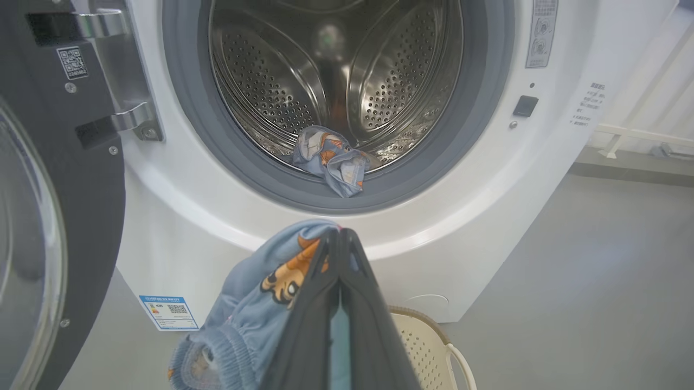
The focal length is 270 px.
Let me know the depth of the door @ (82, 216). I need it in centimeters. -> 19.6 centimeters from the camera.
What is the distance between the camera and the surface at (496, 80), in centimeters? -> It's about 26.8 centimeters away.
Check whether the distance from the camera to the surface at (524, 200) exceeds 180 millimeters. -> yes
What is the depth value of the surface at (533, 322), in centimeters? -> Approximately 58.3 centimeters.
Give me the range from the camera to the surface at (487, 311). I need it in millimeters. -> Roughly 593 millimeters from the viewpoint.
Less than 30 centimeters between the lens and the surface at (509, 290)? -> no
